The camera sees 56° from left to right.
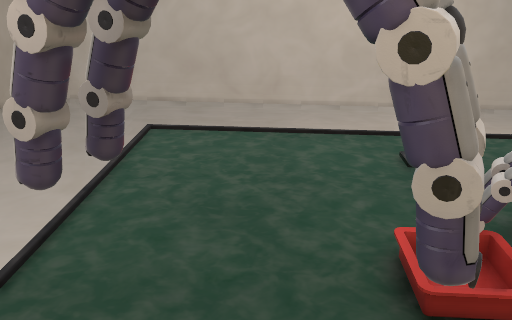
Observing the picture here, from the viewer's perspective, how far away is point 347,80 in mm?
4904

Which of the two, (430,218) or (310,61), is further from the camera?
(310,61)

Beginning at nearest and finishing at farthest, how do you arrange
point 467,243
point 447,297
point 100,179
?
point 467,243 < point 447,297 < point 100,179

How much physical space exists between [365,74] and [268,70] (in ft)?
3.255

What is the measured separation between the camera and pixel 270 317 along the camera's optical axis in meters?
0.527

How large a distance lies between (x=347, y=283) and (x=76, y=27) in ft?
1.494

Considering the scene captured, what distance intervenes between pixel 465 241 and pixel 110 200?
708 millimetres

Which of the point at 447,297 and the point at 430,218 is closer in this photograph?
the point at 430,218

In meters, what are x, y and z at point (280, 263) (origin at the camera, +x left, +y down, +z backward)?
(-0.032, 0.137, -0.632)

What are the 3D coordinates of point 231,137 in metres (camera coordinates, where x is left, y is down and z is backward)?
(0.060, -0.055, -1.170)

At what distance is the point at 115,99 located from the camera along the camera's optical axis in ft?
1.048

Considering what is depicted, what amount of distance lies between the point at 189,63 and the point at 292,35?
1.092m

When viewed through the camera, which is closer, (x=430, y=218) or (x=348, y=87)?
(x=430, y=218)

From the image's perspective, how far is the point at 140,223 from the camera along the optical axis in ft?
2.408

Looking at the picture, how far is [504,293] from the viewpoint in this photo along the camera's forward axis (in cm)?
50.9

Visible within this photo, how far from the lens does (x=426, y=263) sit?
196 mm

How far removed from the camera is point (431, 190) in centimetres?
18.4

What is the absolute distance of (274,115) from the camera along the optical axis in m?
4.552

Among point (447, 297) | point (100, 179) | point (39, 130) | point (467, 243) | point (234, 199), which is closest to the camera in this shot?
point (467, 243)

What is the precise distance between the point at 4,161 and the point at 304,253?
3.139m

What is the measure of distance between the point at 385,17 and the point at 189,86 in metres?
4.948

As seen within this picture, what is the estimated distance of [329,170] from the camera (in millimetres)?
964

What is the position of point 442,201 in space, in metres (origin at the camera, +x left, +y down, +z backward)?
(-0.072, 0.016, -0.183)
